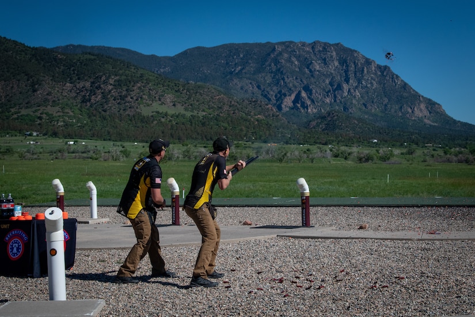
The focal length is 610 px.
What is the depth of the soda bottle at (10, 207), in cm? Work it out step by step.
Opposite edges: (9, 193), (11, 216)
True size ≈ 34.9 cm
Size in the image = √((11 - 9)² + (216 - 193)²) = 23 px
Depth = focal length × true size / size in the image = 610 × 34.9 / 23 = 925.6 cm
